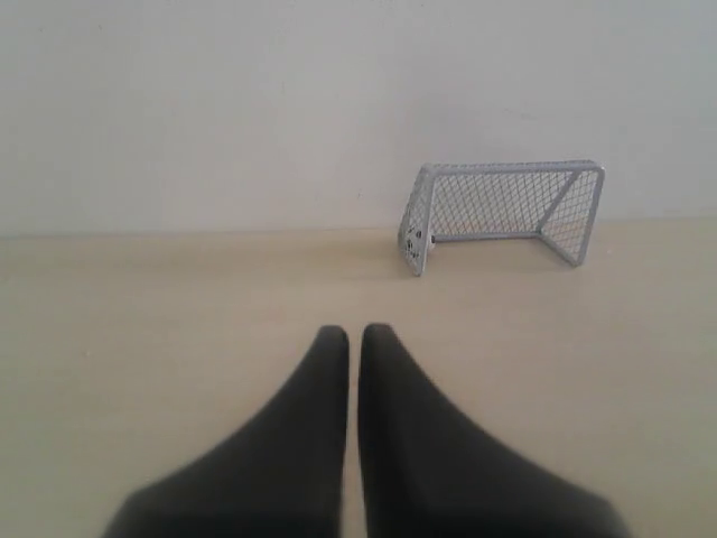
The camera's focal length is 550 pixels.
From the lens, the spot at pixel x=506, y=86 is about 64.9 centimeters away.
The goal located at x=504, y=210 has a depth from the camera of 69.6 centimeters.
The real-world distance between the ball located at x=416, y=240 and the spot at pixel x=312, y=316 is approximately 15.8 centimeters.
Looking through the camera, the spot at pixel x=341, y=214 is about 69.9 centimeters away.
